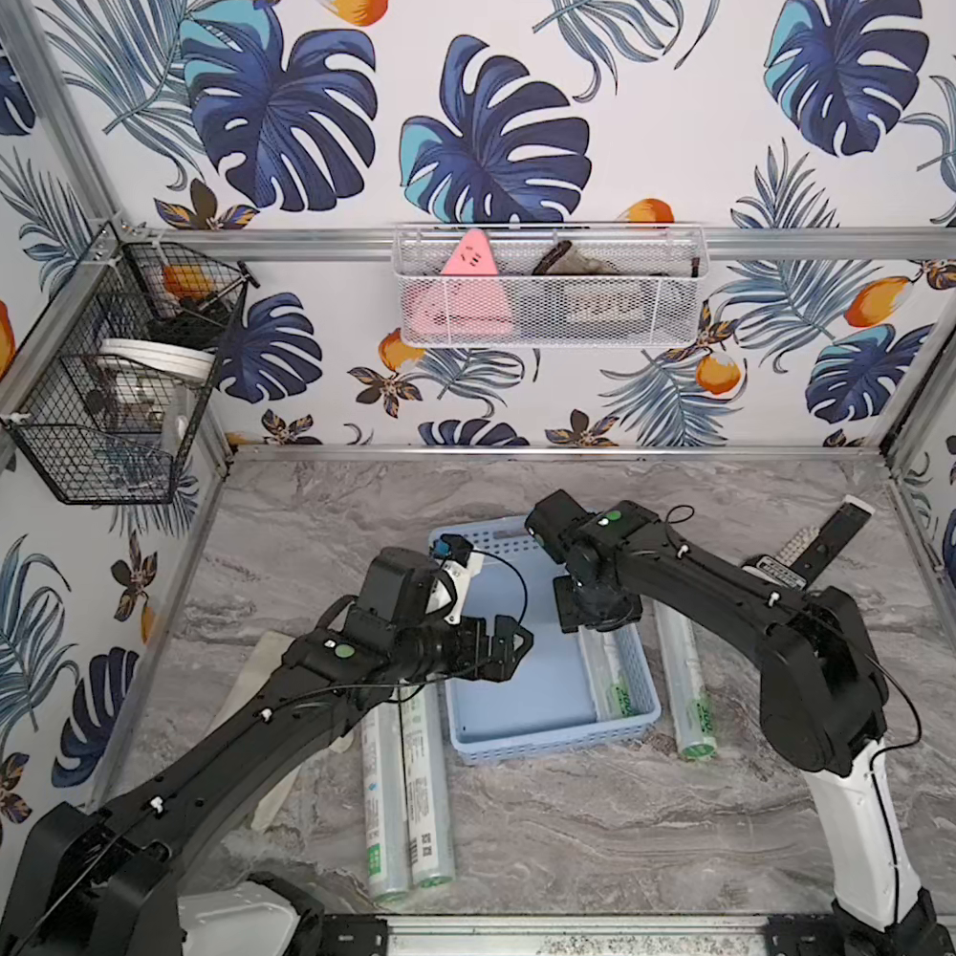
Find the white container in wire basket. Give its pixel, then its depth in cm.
(170, 390), 81.8 cm
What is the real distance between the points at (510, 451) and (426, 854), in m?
0.71
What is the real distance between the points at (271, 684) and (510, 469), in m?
0.72
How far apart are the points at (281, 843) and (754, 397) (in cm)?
96.9
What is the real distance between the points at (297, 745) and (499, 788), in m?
0.40
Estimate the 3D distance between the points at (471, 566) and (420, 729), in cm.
25.1
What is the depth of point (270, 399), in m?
1.21
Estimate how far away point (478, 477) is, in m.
1.21
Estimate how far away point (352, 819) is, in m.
0.85
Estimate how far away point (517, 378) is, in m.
1.18
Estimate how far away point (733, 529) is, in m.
1.15
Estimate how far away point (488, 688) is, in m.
0.94
